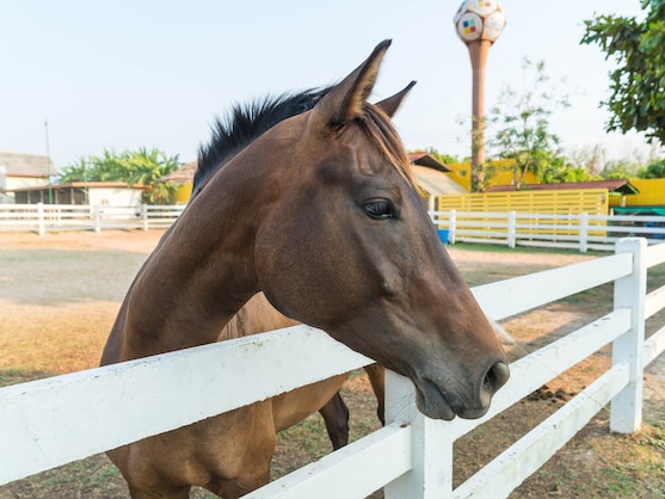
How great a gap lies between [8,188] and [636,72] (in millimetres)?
52381

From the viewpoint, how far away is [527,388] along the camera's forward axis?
2272 millimetres

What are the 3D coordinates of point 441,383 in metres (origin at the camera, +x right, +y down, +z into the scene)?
(0.24, 0.30, 1.10)

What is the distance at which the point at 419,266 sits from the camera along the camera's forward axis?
1.15 metres

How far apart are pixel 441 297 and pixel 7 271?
11.2m

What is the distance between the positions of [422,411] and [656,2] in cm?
694

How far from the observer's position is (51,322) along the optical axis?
19.8 feet

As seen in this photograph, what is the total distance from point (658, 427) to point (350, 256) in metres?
3.51

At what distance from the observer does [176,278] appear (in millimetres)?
1491

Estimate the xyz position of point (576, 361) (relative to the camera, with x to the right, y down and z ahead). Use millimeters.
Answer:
(1327, 607, 2681)

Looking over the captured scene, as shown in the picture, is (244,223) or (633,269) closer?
(244,223)

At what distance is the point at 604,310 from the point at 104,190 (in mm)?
35678

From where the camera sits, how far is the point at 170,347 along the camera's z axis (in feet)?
5.03

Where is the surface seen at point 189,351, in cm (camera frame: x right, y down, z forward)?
(-33, 24, 115)

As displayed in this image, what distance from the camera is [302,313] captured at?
1236 millimetres

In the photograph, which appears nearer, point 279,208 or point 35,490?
point 279,208

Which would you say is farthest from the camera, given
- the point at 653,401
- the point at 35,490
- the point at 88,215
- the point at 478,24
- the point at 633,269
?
the point at 478,24

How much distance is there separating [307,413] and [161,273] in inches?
49.6

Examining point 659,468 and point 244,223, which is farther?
point 659,468

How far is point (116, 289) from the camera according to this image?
8.39 m

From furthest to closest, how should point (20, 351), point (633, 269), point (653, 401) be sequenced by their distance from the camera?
point (20, 351) > point (653, 401) > point (633, 269)

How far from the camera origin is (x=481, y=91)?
28149mm

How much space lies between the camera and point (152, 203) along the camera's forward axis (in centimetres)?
3852
